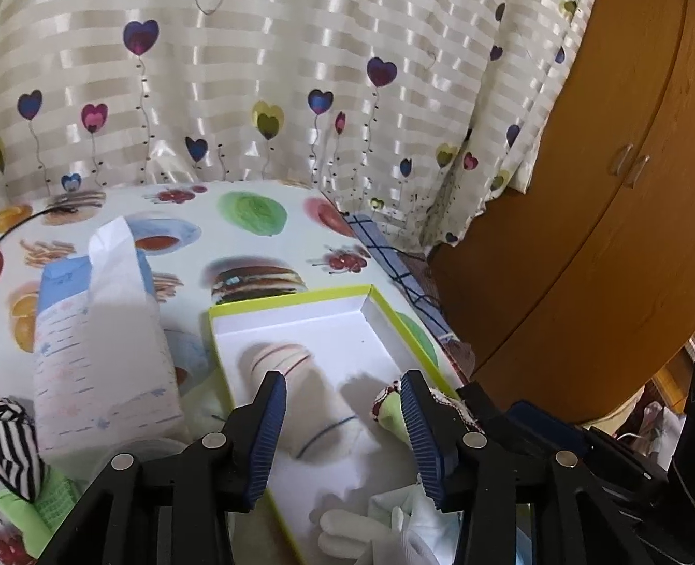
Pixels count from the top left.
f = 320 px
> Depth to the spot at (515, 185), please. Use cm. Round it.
79 centimetres.
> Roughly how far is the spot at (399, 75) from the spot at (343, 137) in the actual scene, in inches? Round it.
7 inches.
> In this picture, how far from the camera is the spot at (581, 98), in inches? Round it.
23 inches.
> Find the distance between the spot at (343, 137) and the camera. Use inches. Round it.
24 inches.
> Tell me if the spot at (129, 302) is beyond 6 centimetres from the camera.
Yes.
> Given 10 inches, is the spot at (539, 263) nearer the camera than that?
No.
